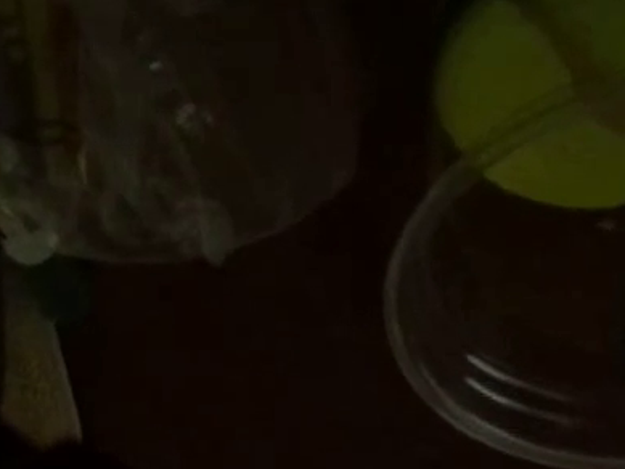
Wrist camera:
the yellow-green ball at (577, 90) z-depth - 0.237 meters
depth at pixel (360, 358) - 0.377 meters
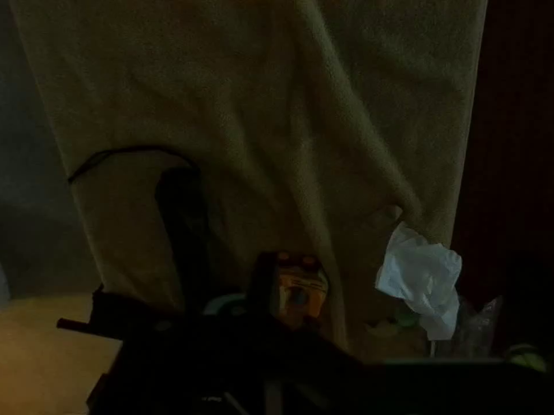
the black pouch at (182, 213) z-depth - 0.629 meters
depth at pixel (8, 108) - 1.112 meters
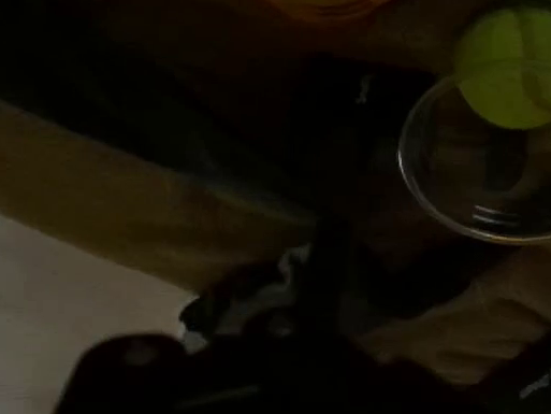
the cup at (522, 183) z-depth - 0.439 meters
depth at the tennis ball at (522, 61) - 0.330 meters
